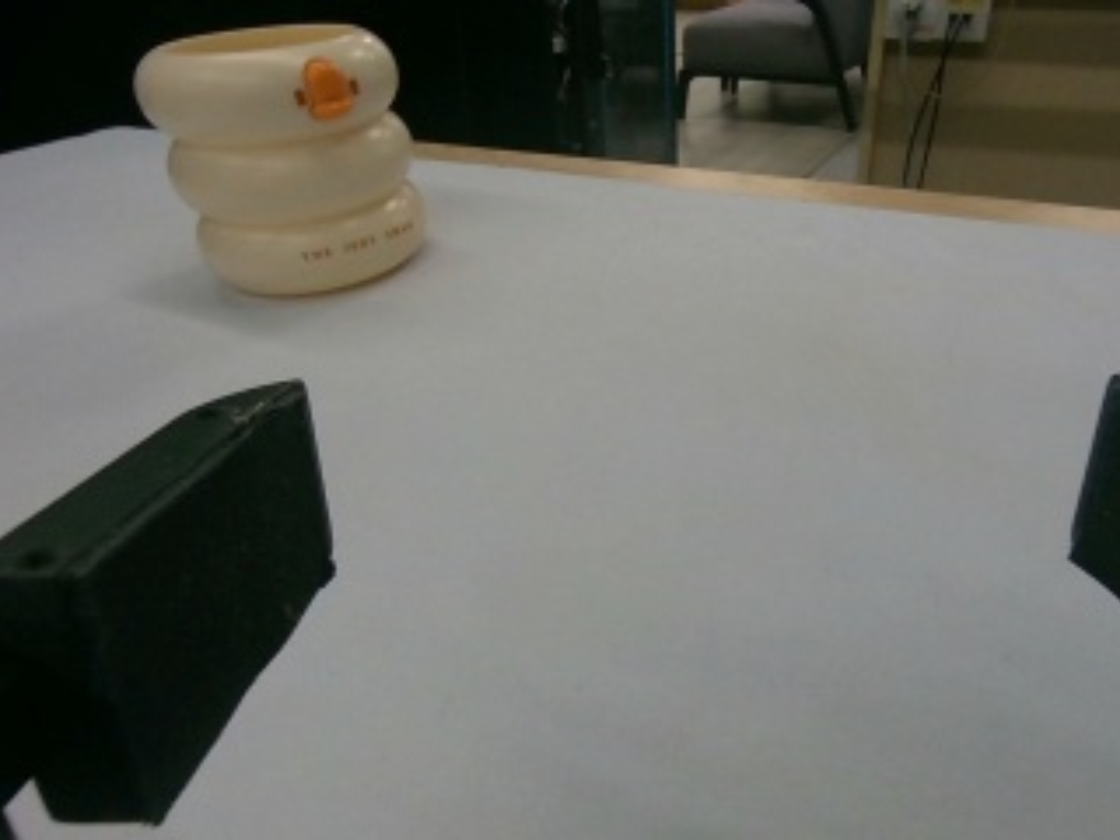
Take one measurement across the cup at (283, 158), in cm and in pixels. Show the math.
True span ≈ 9.7 cm
Endpoints: (174, 181), (407, 134)
Span in pixels = sqrt((407 - 174)^2 + (181 - 134)^2) = 238 px
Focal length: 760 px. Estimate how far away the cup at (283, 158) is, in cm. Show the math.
Depth = focal length * true span / span in pixels = 760 * 9.7 / 238 = 31.0 cm
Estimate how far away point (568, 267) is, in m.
0.352
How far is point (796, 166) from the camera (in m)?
2.840
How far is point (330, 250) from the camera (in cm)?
32.6
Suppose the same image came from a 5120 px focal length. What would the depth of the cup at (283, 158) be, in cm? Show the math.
Depth = focal length * true span / span in pixels = 5120 * 9.7 / 238 = 208.7 cm
